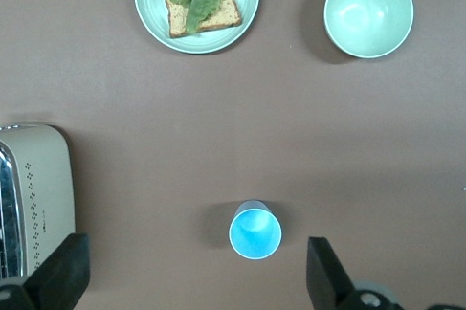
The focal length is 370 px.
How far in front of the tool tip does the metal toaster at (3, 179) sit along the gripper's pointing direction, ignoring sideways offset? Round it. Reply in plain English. The along-axis distance from the fingertips to the metal toaster at (3, 179) works out to 28 cm.
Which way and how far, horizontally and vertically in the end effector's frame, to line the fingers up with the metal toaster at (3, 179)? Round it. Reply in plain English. Aligning the claw with the metal toaster at (3, 179) in the gripper frame takes 26 cm to the left and 4 cm down.
